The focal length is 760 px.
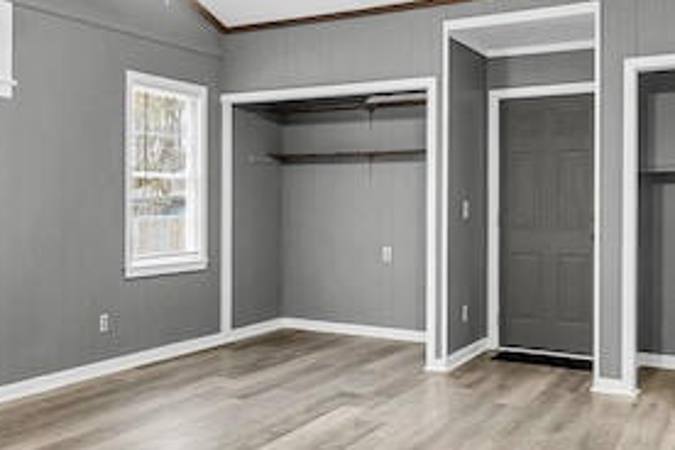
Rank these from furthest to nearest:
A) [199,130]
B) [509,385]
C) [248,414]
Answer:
[199,130] → [509,385] → [248,414]

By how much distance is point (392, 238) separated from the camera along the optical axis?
23.7 feet

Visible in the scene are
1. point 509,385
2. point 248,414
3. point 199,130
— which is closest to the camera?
point 248,414

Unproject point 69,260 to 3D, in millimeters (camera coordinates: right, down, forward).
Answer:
(-1903, 247, 5250)

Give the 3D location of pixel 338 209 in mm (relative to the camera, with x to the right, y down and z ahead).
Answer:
(-10, -164, 7488)

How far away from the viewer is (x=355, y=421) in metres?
4.59

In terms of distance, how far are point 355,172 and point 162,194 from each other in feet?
6.53

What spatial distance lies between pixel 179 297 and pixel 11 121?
2.18 m

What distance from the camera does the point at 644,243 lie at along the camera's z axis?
6110 mm

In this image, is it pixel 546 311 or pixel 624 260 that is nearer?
pixel 624 260

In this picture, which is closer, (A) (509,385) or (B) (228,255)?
(A) (509,385)

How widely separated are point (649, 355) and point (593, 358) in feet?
1.67

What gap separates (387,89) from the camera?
20.5ft

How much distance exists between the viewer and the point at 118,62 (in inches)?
222

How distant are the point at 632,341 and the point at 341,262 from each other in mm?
2887

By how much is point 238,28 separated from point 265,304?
2.67m

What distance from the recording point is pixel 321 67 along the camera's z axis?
6.49m

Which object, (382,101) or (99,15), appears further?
(382,101)

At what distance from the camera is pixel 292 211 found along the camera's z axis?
7720mm

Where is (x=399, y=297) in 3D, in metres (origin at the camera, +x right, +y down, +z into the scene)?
(0.56, 0.66, 7.19)

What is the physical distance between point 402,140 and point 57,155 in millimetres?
3289

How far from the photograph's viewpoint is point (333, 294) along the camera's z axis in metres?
7.51

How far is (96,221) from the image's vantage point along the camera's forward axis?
547cm
